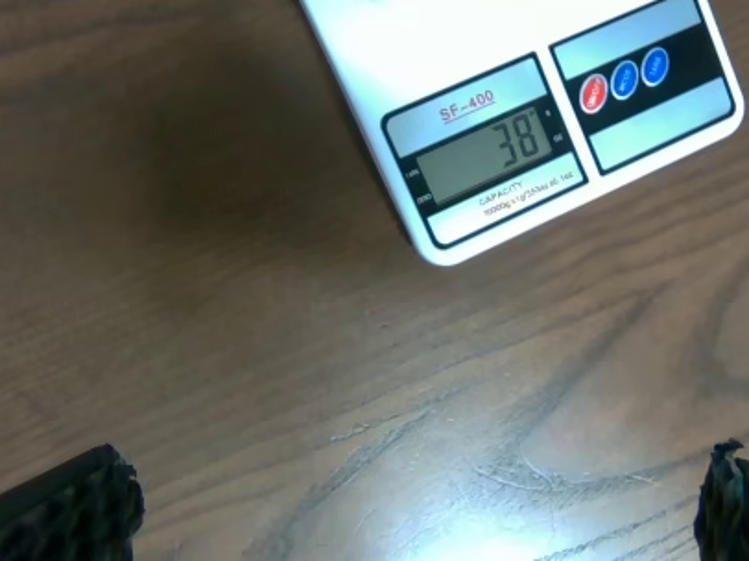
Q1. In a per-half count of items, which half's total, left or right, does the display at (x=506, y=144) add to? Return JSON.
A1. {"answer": "right"}

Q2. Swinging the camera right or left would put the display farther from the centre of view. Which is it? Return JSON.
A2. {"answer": "left"}

